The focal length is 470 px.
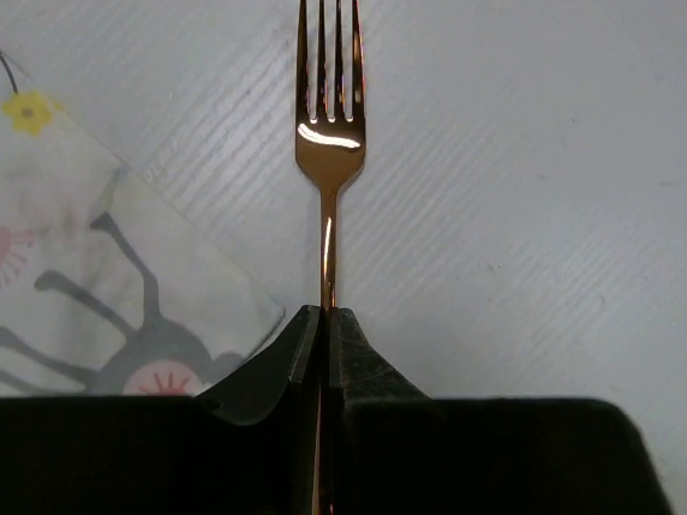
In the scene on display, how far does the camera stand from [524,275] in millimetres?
157

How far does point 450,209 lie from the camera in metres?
0.156

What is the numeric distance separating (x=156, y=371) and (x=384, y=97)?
0.117m

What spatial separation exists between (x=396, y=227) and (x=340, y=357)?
0.067 metres

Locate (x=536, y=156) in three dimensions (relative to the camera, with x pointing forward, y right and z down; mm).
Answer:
(157, 64, -34)

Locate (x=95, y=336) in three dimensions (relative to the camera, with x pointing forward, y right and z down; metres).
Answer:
(0.152, -0.081, 0.026)

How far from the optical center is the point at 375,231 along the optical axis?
0.155m

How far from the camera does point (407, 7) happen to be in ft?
0.510

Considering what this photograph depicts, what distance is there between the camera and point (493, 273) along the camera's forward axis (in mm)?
156

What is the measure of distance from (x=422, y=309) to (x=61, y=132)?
131mm

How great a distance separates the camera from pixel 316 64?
155mm

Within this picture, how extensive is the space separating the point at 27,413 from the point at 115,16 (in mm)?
158

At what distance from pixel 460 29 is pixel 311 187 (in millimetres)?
72

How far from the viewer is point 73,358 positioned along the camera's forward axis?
152 mm

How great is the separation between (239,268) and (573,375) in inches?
4.62

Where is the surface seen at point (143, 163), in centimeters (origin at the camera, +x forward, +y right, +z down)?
(15.3, -6.5, -3.0)

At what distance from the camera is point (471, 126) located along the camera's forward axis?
156 millimetres

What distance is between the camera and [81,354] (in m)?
0.152
